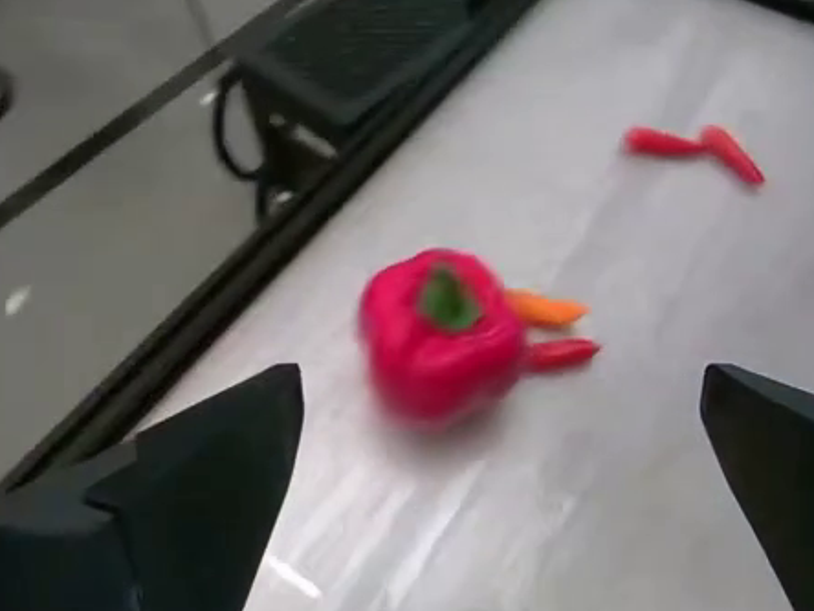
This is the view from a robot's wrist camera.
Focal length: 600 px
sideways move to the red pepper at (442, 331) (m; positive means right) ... -0.014
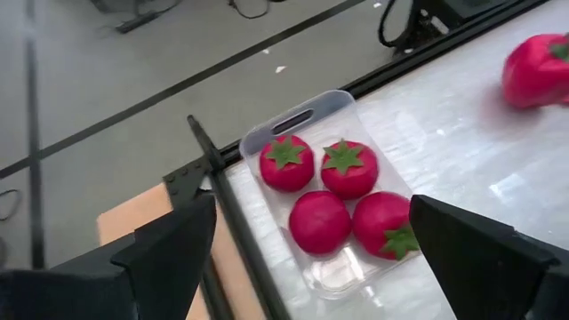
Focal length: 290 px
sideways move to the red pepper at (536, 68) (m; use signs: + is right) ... 0.262
